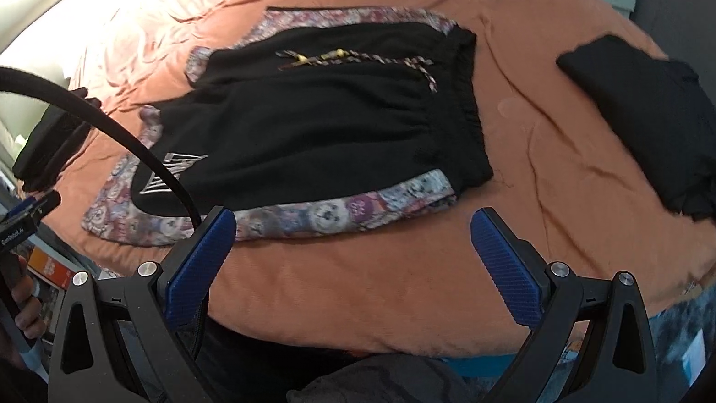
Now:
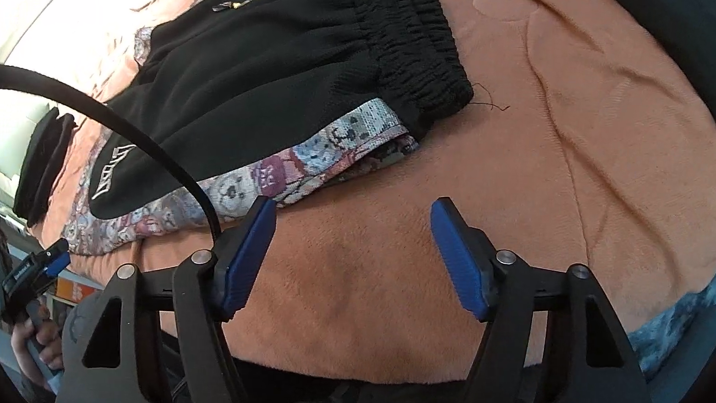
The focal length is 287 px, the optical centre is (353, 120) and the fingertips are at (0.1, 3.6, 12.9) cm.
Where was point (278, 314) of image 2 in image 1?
[352, 301]
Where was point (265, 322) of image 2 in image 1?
[341, 308]
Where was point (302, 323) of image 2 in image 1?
[372, 308]
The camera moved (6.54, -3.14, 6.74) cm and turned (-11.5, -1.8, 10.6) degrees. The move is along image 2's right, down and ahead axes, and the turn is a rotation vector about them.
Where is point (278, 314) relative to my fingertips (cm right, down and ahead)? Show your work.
Match in image 1: (352, 301)
Lens distortion: too large to triangulate
Estimated depth ≈ 13.9 cm
Right of the camera ≈ -4.5 cm
Down from the camera ≈ 11.6 cm
Offset = (right, down, depth) − fingertips = (-4.5, 11.6, 13.9) − (0.1, 3.6, 12.9) = (-4.6, 8.0, 1.0) cm
Is that point where the fingertips would close? no
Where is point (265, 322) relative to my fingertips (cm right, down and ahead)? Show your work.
Match in image 1: (341, 308)
Lens distortion: too large to triangulate
Estimated depth ≈ 13.8 cm
Right of the camera ≈ -5.4 cm
Down from the camera ≈ 12.5 cm
Offset = (right, down, depth) − fingertips = (-5.4, 12.5, 13.8) − (0.1, 3.6, 12.9) = (-5.5, 8.9, 0.9) cm
Is that point where the fingertips would close? no
